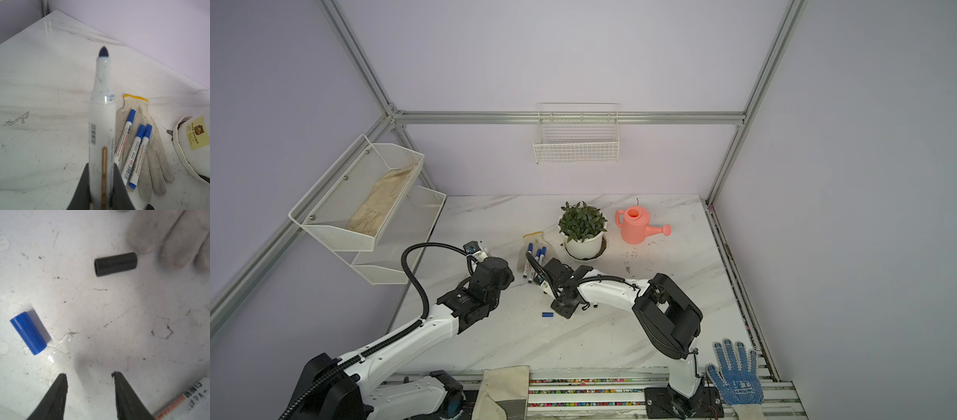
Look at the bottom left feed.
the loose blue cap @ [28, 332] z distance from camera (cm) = 9.8
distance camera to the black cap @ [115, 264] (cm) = 9.4
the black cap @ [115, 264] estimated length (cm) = 3.6
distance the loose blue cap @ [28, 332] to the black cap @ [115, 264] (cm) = 8.8
